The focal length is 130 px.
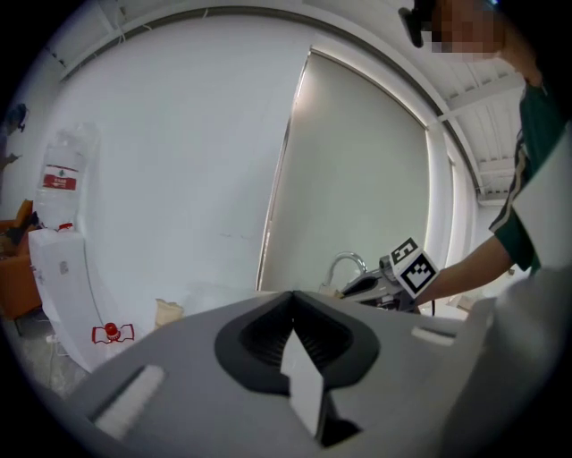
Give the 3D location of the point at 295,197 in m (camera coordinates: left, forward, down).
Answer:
(-0.040, 0.645, -0.147)

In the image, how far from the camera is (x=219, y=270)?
0.44 m

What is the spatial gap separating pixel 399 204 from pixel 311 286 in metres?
0.90

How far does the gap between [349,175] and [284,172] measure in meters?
0.38

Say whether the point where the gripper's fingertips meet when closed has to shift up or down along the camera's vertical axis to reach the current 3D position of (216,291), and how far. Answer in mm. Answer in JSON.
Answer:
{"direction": "down", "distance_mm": 178}

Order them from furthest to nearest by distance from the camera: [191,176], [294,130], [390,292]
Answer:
[294,130] > [191,176] > [390,292]

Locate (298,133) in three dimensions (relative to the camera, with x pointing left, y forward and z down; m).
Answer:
(-0.062, 0.631, -0.498)

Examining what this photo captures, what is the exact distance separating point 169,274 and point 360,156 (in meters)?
1.15

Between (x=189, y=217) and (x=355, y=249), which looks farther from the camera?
(x=355, y=249)

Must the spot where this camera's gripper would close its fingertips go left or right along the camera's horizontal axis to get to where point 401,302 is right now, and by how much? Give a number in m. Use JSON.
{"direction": "right", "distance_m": 0.193}

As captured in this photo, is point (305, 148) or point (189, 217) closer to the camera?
point (189, 217)

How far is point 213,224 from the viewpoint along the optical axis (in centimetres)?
43.0

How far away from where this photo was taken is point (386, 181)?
79.6cm

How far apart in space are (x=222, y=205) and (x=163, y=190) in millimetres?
243

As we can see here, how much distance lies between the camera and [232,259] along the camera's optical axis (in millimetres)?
452

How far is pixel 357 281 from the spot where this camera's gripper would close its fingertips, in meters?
0.22

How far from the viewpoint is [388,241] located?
829mm

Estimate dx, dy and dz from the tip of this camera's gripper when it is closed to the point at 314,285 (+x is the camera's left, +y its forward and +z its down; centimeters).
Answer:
(-13.9, 58.4, 26.6)

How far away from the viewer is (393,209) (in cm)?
82.7

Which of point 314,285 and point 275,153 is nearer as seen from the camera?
point 275,153

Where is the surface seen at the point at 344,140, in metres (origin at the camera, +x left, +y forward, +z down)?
(-0.346, 0.697, -0.523)

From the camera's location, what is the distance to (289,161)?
0.63 meters

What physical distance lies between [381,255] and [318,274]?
0.50 metres

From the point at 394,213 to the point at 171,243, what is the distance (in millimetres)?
1292

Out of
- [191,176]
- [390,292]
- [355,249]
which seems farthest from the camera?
[355,249]

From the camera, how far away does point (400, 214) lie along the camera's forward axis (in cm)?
85.5

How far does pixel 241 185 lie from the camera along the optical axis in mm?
442
